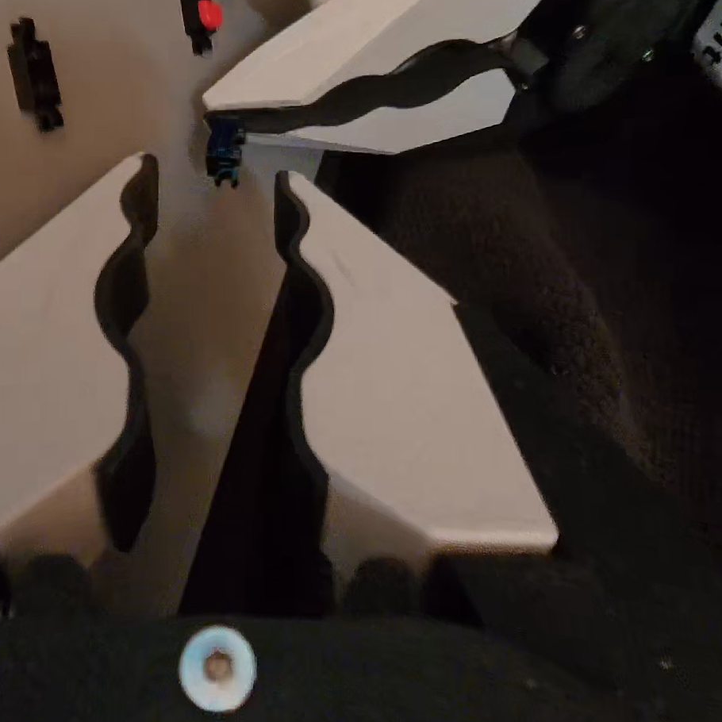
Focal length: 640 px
<question>What's the camera's distance to the spot at (418, 516) (metres)? Just the number.</question>
<answer>0.073</answer>
<question>Compute the depth of the spot at (673, 254) in camera coordinates. (in metres) Just the number.</question>
<answer>0.234</answer>
<question>Farther one, the spot at (227, 562) or the spot at (401, 18)?</question>
<answer>spot at (227, 562)</answer>
<question>The spot at (227, 562) to the spot at (401, 18), how far (metres)? Just the number.</question>
<answer>0.157</answer>
